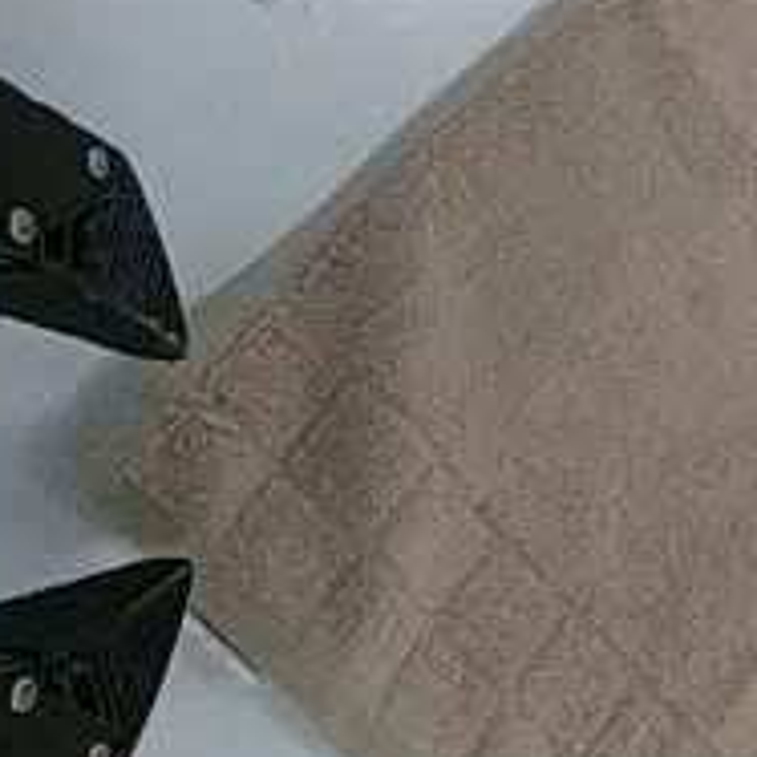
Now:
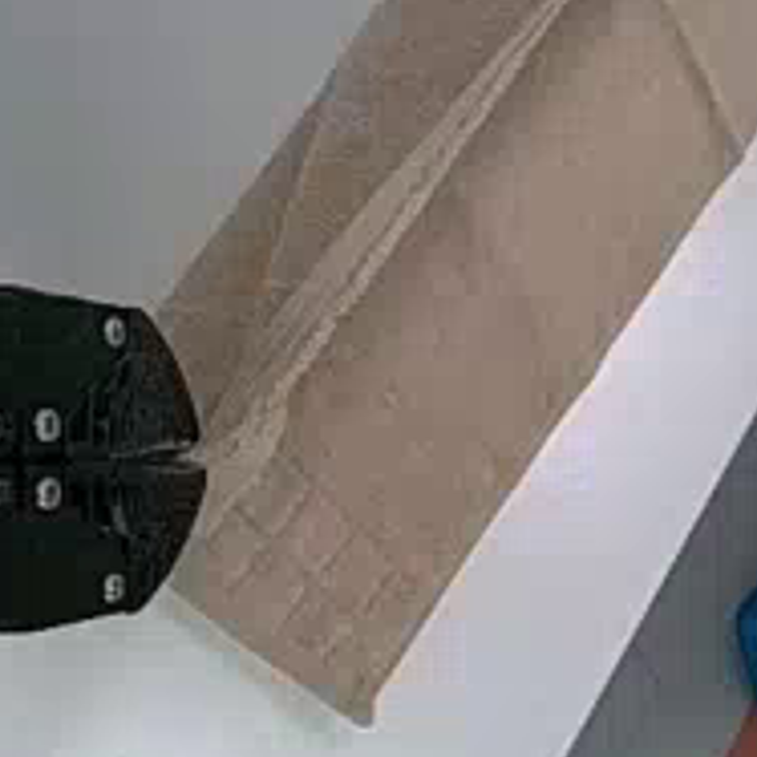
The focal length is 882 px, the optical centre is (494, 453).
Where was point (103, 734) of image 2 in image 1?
out of view
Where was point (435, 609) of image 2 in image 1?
out of view
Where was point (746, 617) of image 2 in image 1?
out of view
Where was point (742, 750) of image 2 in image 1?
out of view
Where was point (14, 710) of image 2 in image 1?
out of view
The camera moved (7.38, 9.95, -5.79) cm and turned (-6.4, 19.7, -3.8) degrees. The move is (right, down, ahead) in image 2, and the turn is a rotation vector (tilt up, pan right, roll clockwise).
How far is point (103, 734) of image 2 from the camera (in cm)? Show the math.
Same point in image 1: out of view, so can't triangulate
Depth by eye: about 32.1 cm
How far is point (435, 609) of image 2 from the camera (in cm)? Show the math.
Same point in image 1: out of view, so can't triangulate
Depth by eye: about 41.9 cm
